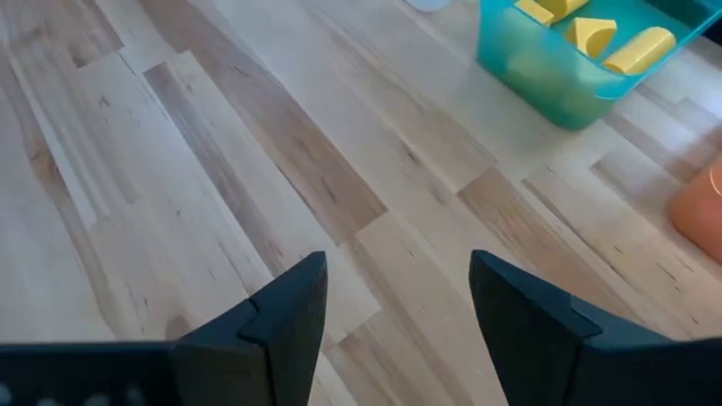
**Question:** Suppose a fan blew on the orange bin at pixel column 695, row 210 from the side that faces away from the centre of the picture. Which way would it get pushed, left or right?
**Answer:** left

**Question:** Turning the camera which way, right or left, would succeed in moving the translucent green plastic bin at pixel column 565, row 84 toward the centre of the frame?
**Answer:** right

